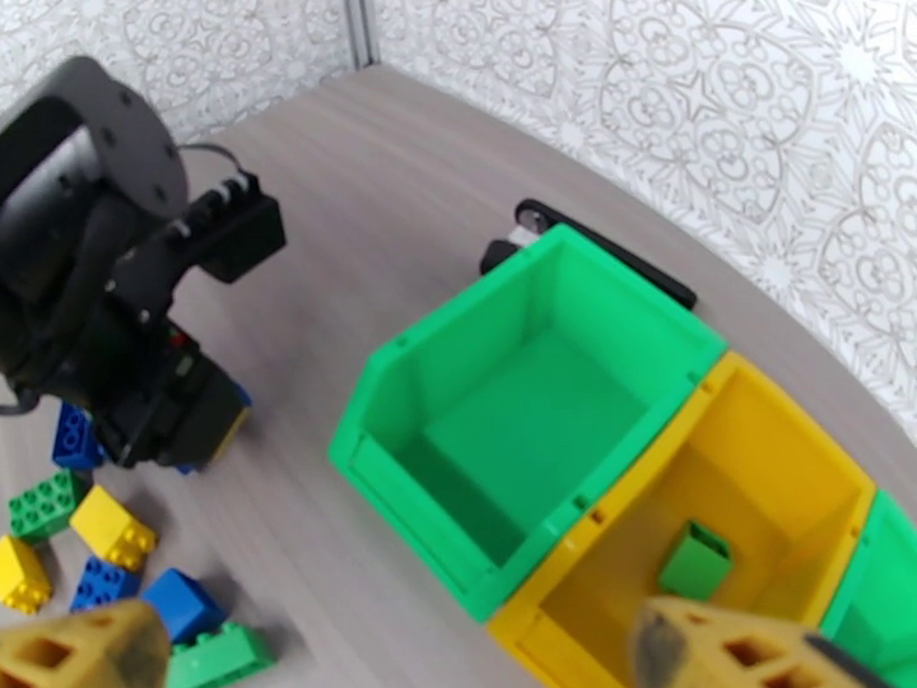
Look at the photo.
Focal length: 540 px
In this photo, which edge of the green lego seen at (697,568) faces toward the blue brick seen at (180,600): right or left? left
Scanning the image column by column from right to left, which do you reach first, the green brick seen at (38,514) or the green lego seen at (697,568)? the green lego
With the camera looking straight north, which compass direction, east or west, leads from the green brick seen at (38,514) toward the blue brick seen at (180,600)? east
